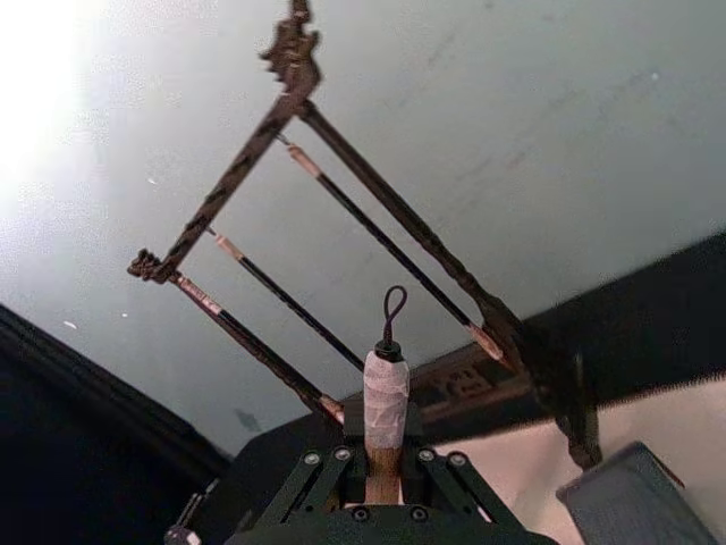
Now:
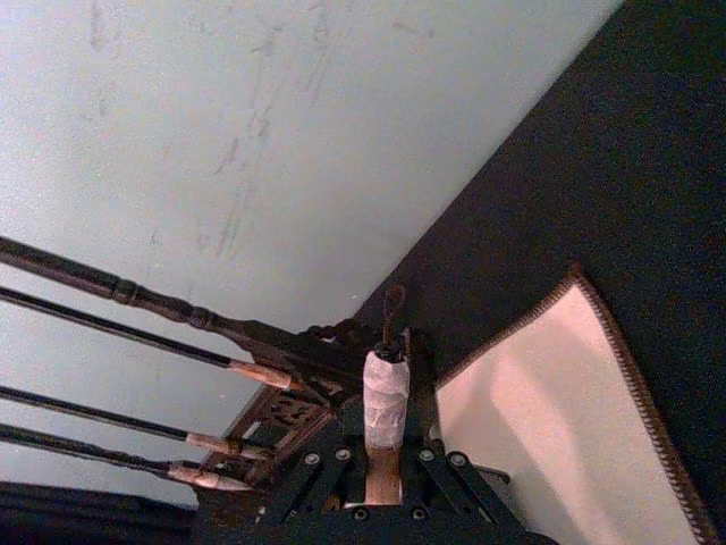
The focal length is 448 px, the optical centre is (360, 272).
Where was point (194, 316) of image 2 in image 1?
[464, 278]
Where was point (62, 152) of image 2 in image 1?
[349, 122]
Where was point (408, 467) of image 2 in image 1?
on the gripper
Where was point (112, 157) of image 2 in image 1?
[384, 139]
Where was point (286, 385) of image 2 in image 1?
[498, 357]
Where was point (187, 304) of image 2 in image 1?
[464, 268]
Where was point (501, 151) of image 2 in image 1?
[703, 244]
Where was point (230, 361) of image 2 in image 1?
[469, 321]
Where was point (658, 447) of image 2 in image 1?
out of view
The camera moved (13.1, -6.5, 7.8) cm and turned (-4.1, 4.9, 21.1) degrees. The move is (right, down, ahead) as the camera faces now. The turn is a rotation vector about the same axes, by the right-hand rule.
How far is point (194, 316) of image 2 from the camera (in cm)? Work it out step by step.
Same point in image 1: (464, 278)
Lens distortion: small
With the camera's turn undone = (464, 278) rotated by (4.1, -4.9, -21.1) degrees = (415, 216)
Parallax in x = 415 - 194 = 221 px
Pixels from centre = 415 - 360 = 55 px
Depth = (focal length * move right - pixels from centre * move ahead) / parallax = (448 * 13.1 - 55 * 7.8) / 221 = (5868.8 - 429) / 221 = 5439.8 / 221 = 24.6 cm
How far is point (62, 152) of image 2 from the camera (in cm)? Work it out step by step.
Same point in image 1: (349, 122)
Lens distortion: small
With the camera's turn undone = (349, 122) rotated by (4.1, -4.9, -21.1) degrees = (249, 106)
Parallax in x = 249 - 62 = 187 px
Pixels from centre = 249 - 360 = -111 px
Depth = (focal length * move right - pixels from centre * move ahead) / parallax = (448 * 13.1 - (-111) * 7.8) / 187 = (5868.8 - (-865.8)) / 187 = 6734.6 / 187 = 36.0 cm
